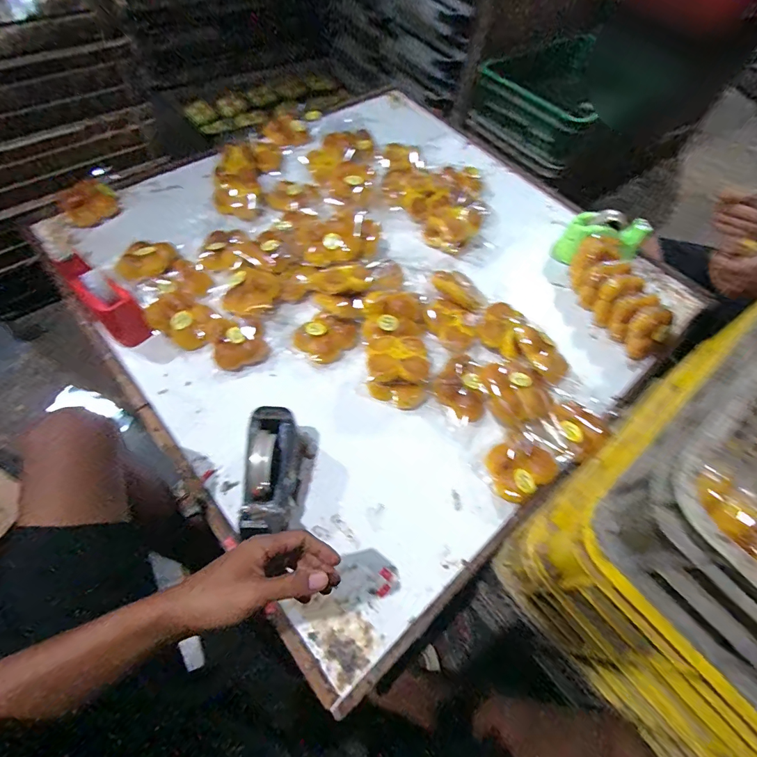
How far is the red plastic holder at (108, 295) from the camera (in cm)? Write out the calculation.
Edges: (66, 258), (145, 341)
True size ≈ 22.9 cm
Size in pixels = √((145 − 66)² + (341 − 258)²) = 115 px
Focal length ≈ 400 px
Depth = focal length × true size ÷ size in pixels = 400 × 22.9 ÷ 115 = 79.7 cm
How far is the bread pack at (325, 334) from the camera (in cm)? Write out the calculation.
Edges: (292, 338), (357, 338)
True size ≈ 13.1 cm
Size in pixels = 357 − 292 = 65 px
Depth = focal length × true size ÷ size in pixels = 400 × 13.1 ÷ 65 = 80.6 cm
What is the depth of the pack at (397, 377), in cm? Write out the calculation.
Edges: (402, 335), (402, 410)
True size ≈ 14.2 cm
Size in pixels = 410 − 335 = 75 px
Depth = focal length × true size ÷ size in pixels = 400 × 14.2 ÷ 75 = 75.7 cm
